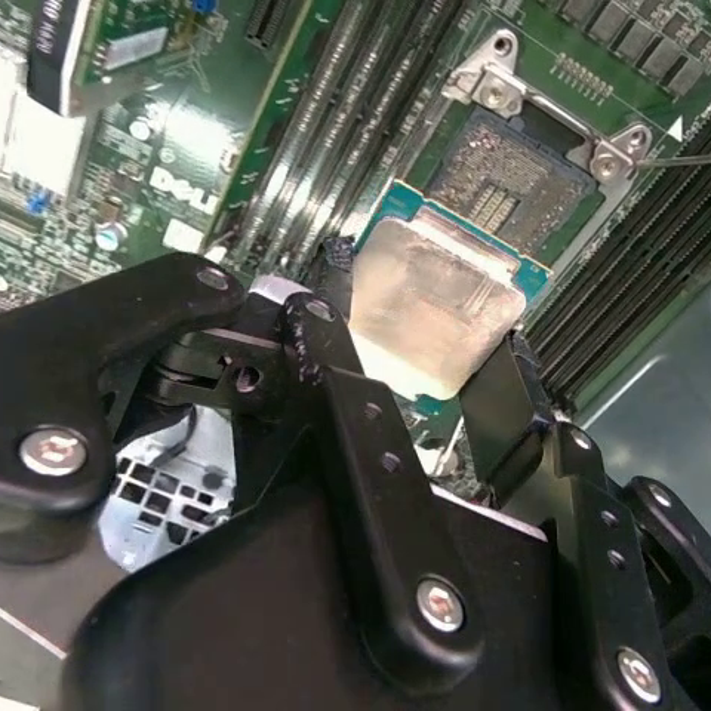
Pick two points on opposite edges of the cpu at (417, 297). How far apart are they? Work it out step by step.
Actual span ≈ 4.2 cm
Edge pixels: (355, 258), (496, 346)
Apparent span = sqrt((496 - 355)^2 + (346 - 258)^2) = 166 px
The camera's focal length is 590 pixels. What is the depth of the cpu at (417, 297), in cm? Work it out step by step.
Depth = focal length * actual span / apparent span = 590 * 4.2 / 166 = 14.9 cm
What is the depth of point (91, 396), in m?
0.069
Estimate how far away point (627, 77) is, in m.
0.187
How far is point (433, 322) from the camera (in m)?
0.143
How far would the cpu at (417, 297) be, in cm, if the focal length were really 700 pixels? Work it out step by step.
Depth = focal length * actual span / apparent span = 700 * 4.2 / 166 = 17.7 cm
